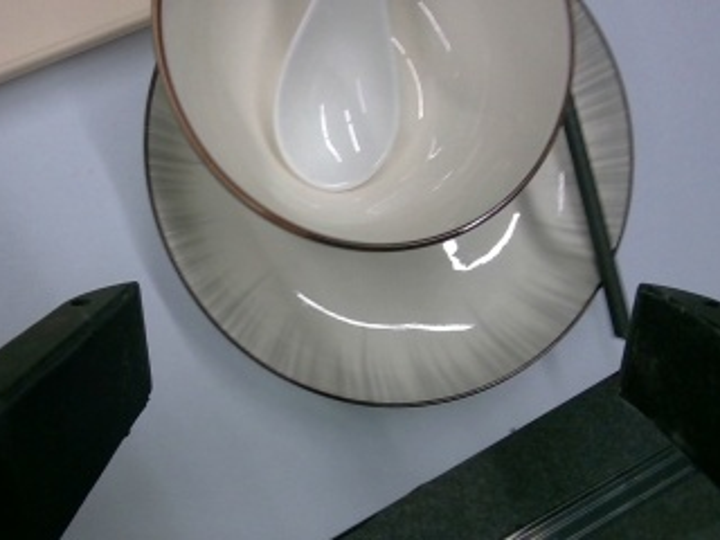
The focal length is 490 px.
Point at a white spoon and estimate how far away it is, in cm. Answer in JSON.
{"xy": [345, 95], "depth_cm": 16.9}
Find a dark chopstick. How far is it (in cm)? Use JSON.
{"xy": [592, 219], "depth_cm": 18.4}
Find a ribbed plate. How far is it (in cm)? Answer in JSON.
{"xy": [392, 327], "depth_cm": 19.9}
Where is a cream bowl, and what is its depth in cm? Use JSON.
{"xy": [428, 124], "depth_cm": 18.2}
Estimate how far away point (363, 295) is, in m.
0.198
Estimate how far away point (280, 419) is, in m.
0.202
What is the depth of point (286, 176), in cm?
17.3
